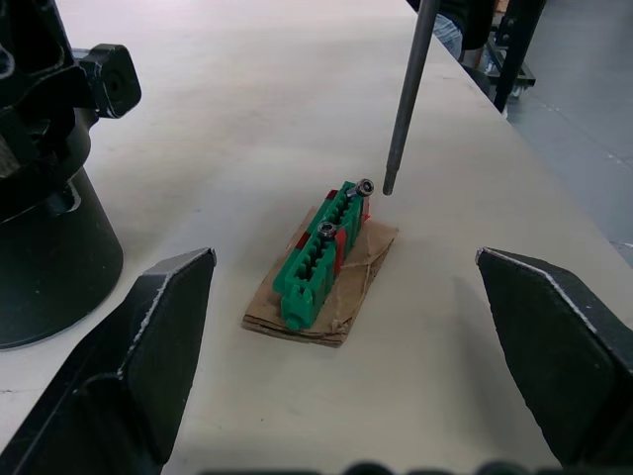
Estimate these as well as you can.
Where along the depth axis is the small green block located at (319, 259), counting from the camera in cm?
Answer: 10.0 cm.
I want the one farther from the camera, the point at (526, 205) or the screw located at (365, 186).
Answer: The point at (526, 205) is farther.
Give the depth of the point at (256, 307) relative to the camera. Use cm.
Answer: The point at (256, 307) sits about 10.5 cm away.
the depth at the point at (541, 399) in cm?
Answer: Estimated at 7.4 cm.
